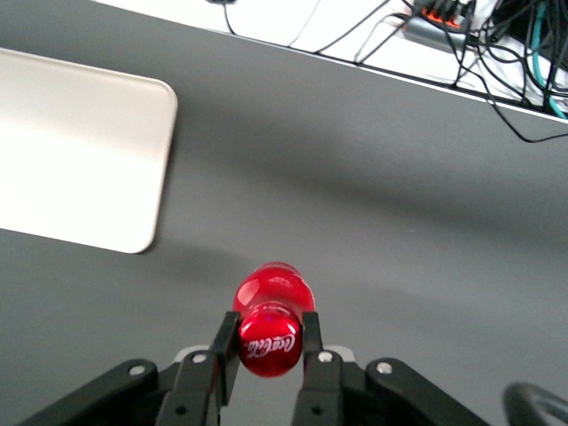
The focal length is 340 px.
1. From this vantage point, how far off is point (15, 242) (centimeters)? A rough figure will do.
52 centimeters
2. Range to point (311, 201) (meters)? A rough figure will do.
0.53 meters
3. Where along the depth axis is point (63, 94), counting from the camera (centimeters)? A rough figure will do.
51 centimeters
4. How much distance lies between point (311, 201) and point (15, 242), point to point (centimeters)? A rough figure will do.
46 centimeters
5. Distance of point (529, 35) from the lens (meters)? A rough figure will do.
0.50 meters
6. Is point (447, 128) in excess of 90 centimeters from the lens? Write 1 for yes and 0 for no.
0
